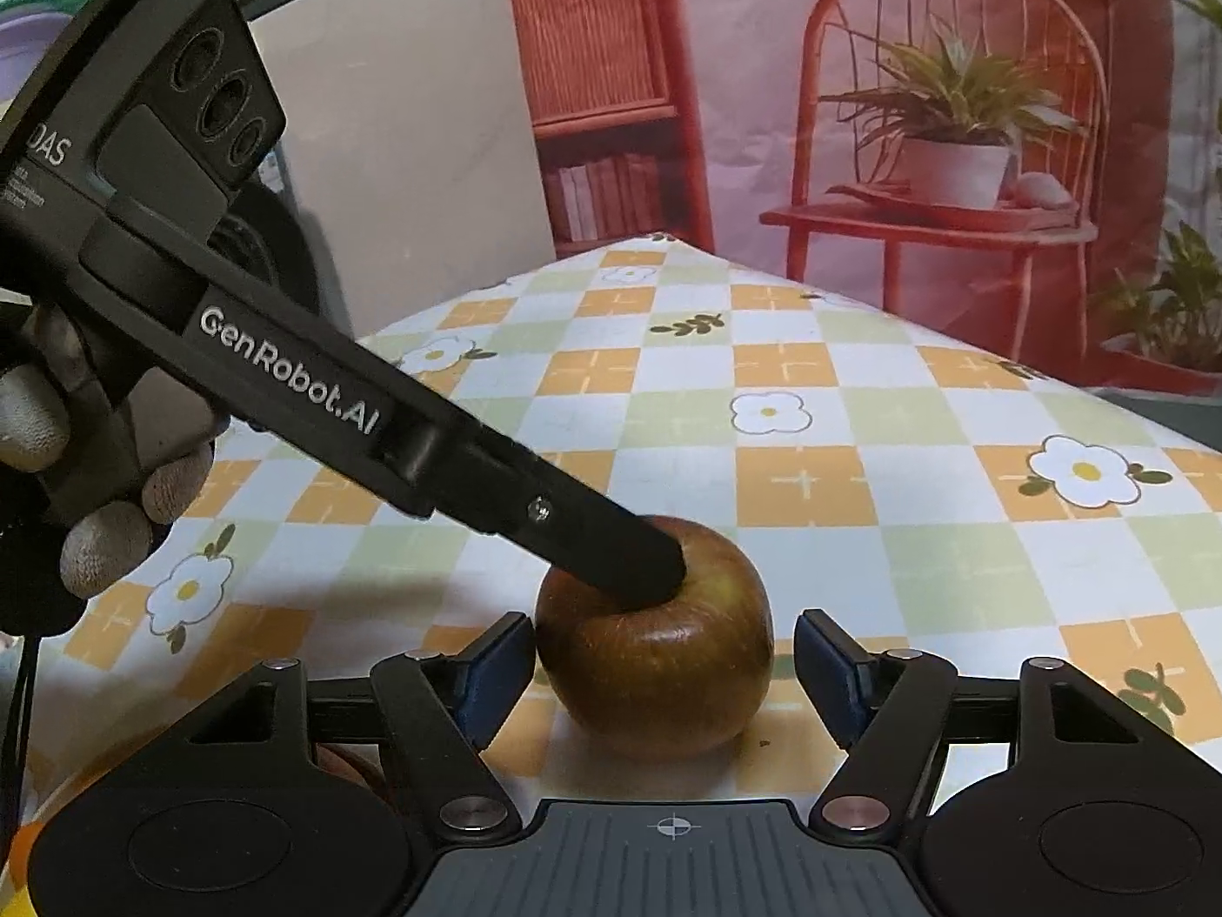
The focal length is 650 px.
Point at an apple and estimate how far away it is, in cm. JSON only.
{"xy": [669, 681], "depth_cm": 12.4}
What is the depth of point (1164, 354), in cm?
75.6
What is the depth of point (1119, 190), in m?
0.65
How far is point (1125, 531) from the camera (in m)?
0.22
